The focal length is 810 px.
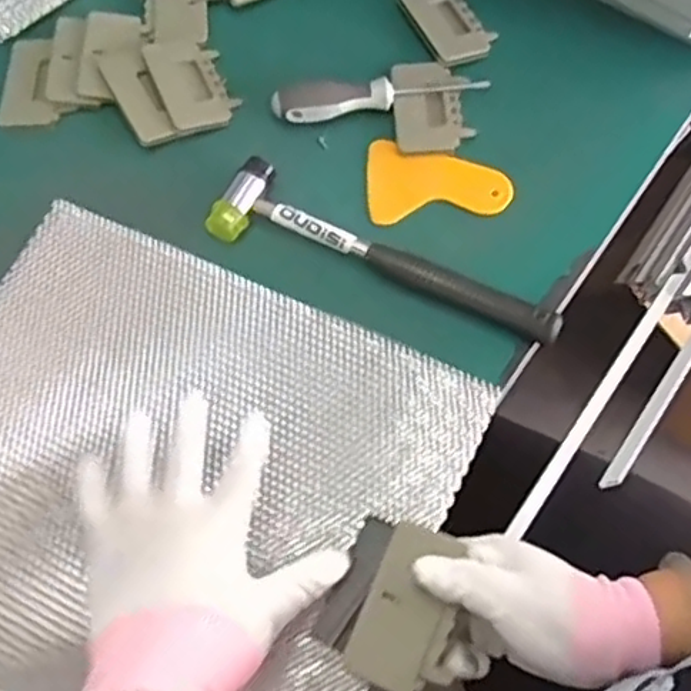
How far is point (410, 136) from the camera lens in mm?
587

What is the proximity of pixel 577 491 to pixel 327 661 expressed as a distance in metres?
0.378

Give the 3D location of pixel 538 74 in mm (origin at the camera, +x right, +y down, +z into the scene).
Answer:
(146, -204, 604)

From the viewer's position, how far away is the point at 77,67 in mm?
617

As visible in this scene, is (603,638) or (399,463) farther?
(399,463)

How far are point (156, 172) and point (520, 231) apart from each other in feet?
0.872

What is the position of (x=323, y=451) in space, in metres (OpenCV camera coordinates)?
(-0.013, 0.064, 0.490)

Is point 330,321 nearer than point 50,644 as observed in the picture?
No

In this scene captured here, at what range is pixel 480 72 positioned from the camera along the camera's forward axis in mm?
609

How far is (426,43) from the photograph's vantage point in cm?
62.0

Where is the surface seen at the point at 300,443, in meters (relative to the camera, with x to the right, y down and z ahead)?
(-0.027, 0.059, 0.492)

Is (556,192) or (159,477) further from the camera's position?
(556,192)

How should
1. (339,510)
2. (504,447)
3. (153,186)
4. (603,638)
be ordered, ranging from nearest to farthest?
(603,638)
(339,510)
(153,186)
(504,447)

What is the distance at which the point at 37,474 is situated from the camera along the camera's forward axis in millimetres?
500

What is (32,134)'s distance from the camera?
61.1cm

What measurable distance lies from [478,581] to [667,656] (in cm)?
10.3

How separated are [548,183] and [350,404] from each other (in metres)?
0.232

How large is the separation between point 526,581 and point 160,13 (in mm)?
503

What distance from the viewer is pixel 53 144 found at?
0.606 meters

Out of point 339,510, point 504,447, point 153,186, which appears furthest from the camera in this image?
point 504,447

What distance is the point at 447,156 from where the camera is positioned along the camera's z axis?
0.576 m

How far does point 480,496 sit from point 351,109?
0.369 meters

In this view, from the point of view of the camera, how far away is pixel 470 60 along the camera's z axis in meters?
0.611
